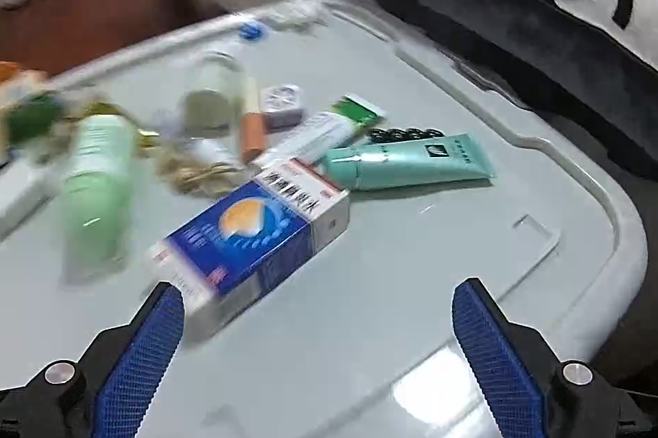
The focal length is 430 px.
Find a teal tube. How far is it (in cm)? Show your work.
Position in the image: (446, 159)
Endpoints: (405, 141), (409, 185)
Size in the image = sqrt((409 - 405)^2 + (185 - 141)^2) = 44 px
Real size ≈ 2.9 cm
Distance from the camera = focal length * real size / size in the image = 430 * 2.9 / 44 = 28.3 cm
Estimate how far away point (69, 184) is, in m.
0.230
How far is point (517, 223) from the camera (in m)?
0.268
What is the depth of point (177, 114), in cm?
33.8
